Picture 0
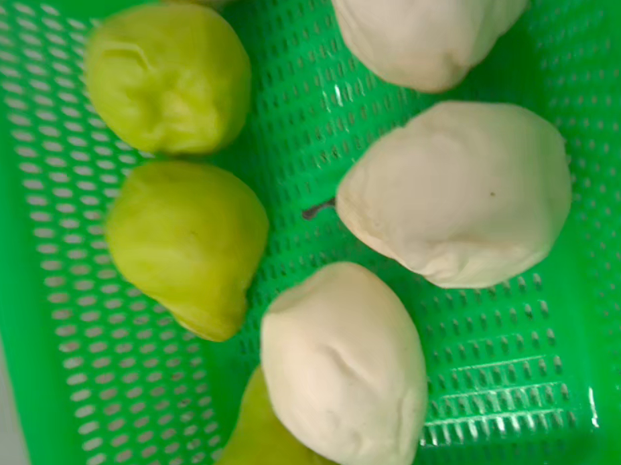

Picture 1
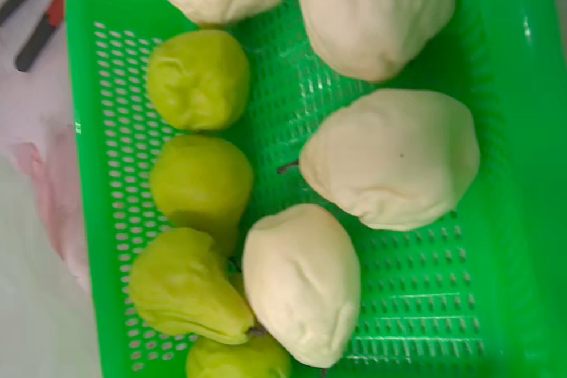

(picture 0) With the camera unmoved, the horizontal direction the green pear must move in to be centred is right.
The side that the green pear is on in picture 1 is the left.
